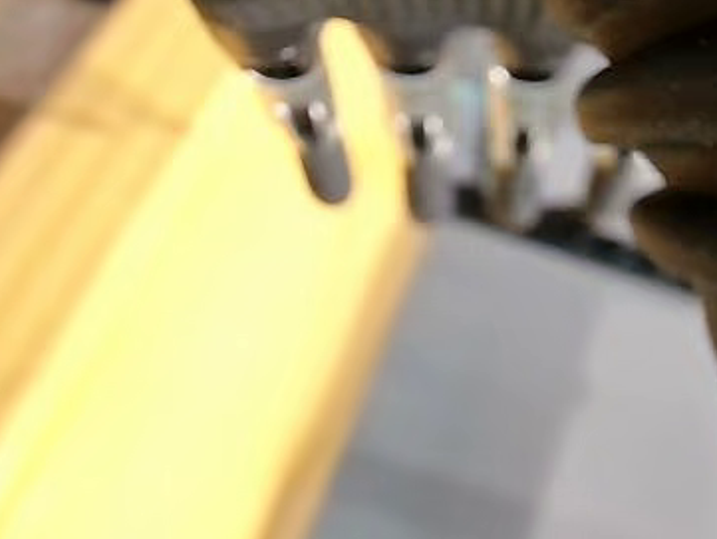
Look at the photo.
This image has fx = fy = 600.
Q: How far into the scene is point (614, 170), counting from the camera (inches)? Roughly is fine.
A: 6
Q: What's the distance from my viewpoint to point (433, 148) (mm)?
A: 151
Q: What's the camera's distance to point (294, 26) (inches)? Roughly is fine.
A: 4
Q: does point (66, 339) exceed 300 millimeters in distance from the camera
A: no
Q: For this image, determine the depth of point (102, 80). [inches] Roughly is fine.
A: 9
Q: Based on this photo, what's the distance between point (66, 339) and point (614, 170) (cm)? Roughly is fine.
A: 15
